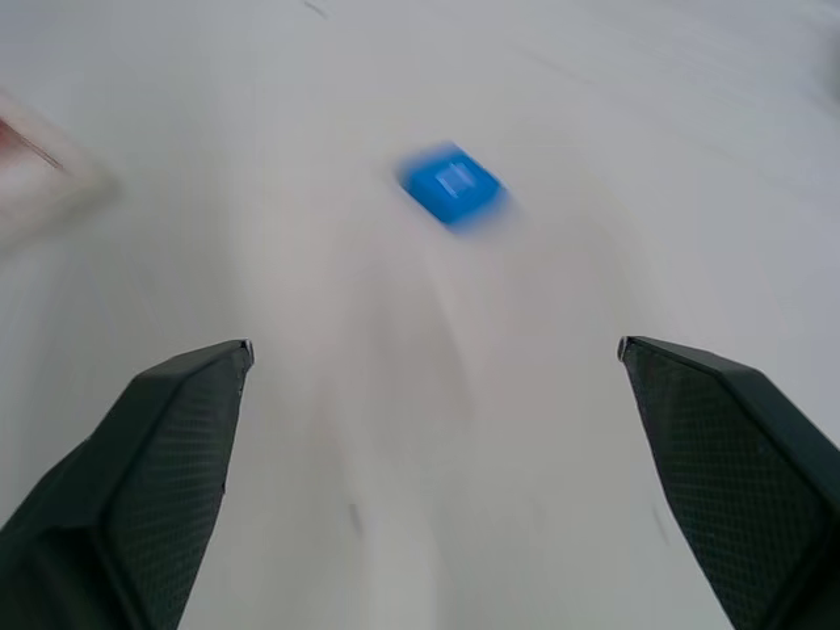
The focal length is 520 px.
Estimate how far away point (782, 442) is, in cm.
6.2
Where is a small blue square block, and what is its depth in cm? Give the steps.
Location: (444, 180)
Opposite edges: (419, 158), (482, 211)
Size in the image = √((482 − 419)² + (211 − 158)²) = 82 px
True size ≈ 3.6 cm
Depth = focal length × true size / size in the image = 520 × 3.6 / 82 = 22.8 cm
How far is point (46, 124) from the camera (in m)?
0.202
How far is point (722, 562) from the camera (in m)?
0.071
